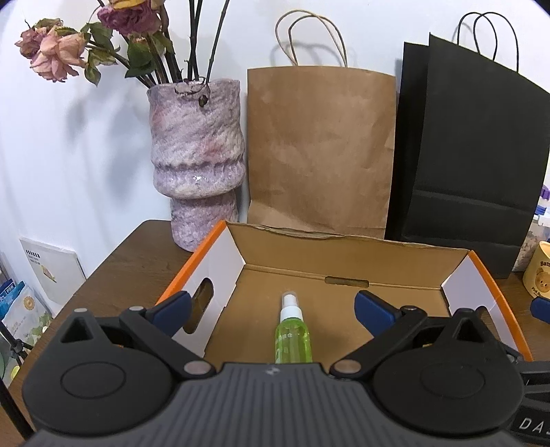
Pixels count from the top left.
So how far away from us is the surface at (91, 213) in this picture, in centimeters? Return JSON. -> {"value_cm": 52.4}
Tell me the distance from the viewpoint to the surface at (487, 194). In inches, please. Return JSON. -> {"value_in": 10.4}
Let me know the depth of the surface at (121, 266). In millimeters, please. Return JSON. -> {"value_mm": 341}
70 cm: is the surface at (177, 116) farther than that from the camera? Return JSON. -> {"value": false}
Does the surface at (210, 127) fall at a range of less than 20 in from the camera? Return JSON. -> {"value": true}
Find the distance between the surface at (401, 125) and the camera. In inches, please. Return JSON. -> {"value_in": 12.3}
